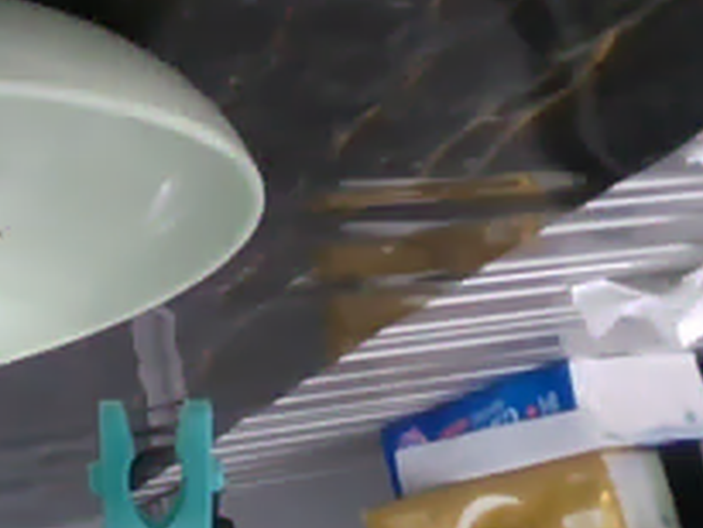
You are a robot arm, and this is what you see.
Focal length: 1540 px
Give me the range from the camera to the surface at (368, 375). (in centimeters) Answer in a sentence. From the viewpoint of this photo, the surface at (368, 375) is 67.3 centimeters away.
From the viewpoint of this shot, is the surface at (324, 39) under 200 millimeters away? no
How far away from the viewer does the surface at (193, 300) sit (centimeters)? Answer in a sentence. Relative to the camera, the surface at (193, 300) sits at a depth of 46.7 centimeters.
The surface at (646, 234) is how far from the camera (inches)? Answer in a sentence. The z-distance from the camera to the surface at (646, 234) is 20.7 inches.
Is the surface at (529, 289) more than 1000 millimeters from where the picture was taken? no
